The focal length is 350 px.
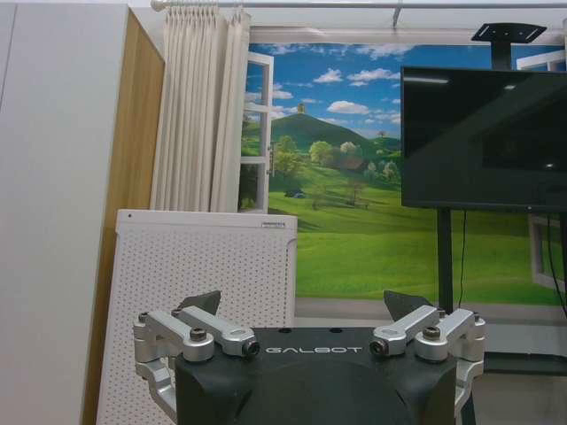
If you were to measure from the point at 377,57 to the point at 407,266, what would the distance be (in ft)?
3.296

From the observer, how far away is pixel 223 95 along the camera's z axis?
1.530 m

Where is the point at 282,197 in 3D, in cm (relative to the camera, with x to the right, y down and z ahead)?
(-1.5, -8.9, 159.4)

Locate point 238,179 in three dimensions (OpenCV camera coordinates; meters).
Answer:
(-0.205, -0.163, 1.530)

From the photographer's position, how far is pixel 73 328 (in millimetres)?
1053

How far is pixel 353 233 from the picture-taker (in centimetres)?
155.7

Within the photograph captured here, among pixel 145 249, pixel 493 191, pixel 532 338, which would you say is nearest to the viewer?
pixel 145 249

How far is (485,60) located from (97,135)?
171.7 cm

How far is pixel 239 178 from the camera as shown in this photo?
1617mm

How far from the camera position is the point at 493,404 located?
1435 millimetres

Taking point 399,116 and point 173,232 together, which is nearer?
point 173,232

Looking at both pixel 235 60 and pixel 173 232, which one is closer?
pixel 173 232

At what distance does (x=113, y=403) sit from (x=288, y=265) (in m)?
0.642

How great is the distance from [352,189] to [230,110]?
0.644m

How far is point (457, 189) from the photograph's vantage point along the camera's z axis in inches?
51.53

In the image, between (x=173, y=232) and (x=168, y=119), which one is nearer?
(x=173, y=232)

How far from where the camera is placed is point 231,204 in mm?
1475

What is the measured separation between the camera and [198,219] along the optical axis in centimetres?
105.8

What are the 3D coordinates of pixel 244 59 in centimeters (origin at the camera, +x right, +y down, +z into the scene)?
(-18.8, -72.9, 160.8)

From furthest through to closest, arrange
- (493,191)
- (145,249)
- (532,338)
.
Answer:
(532,338) > (493,191) > (145,249)

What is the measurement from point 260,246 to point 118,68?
0.783 meters

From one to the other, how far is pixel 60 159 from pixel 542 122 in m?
1.761

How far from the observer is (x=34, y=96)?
1164 millimetres
